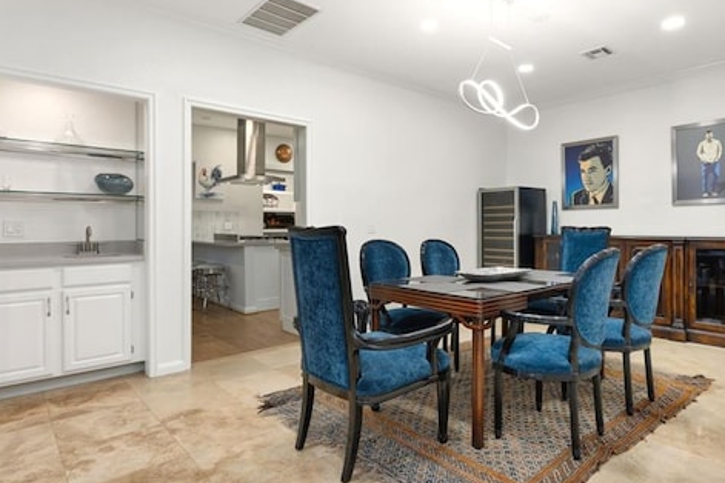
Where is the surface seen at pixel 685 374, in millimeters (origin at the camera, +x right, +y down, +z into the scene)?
(2431, 998, 3312)

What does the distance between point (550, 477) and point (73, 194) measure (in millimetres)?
3833

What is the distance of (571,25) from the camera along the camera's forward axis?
357 cm

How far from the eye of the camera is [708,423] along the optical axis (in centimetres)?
249

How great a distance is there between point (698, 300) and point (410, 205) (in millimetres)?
3040

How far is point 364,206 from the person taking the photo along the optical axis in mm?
4808

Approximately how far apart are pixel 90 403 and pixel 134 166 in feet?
6.56

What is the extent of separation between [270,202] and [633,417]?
22.9 feet

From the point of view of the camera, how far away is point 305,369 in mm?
2348

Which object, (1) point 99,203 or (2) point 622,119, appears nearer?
(1) point 99,203

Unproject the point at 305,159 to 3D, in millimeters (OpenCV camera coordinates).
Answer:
(-524, -779, 4356)

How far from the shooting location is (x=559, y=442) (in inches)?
91.7

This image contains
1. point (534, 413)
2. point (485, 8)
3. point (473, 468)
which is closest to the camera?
point (473, 468)

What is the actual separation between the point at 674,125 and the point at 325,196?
3.79 meters

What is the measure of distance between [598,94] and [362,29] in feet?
10.5

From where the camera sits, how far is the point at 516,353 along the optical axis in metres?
2.38

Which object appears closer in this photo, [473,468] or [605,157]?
[473,468]

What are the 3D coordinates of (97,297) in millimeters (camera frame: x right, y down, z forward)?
(-1873, 396, 3417)

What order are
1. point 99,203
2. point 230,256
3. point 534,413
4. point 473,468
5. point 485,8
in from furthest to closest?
point 230,256
point 99,203
point 485,8
point 534,413
point 473,468

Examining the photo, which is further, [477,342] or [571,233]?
[571,233]

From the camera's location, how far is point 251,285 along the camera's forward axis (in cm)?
610

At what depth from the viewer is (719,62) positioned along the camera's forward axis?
4.24 metres

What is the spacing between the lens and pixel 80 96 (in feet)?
12.7
